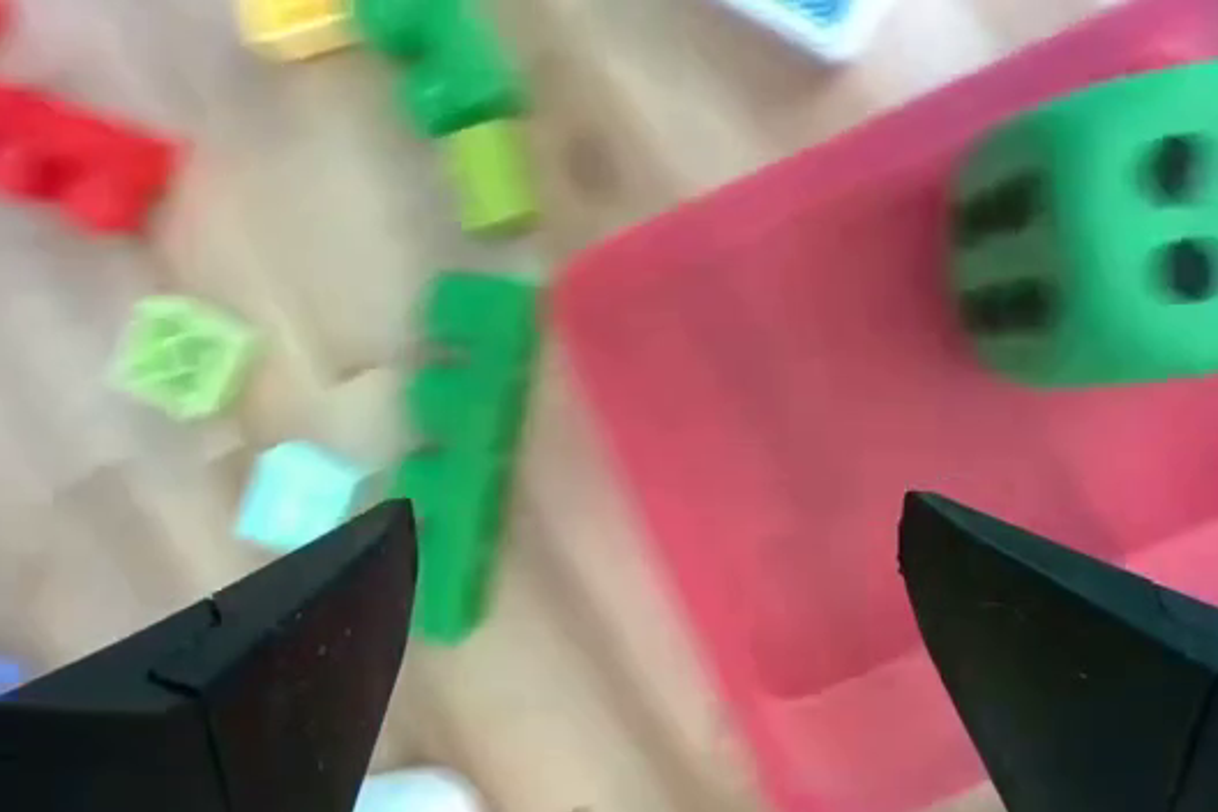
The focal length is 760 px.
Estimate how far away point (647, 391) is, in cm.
27.4
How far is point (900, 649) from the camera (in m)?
0.28
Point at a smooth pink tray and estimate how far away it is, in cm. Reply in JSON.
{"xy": [797, 400], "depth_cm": 27.2}
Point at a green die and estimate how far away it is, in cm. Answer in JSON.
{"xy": [1149, 215], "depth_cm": 18.4}
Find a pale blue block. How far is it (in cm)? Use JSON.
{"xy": [303, 497], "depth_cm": 26.3}
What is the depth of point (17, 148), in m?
0.25
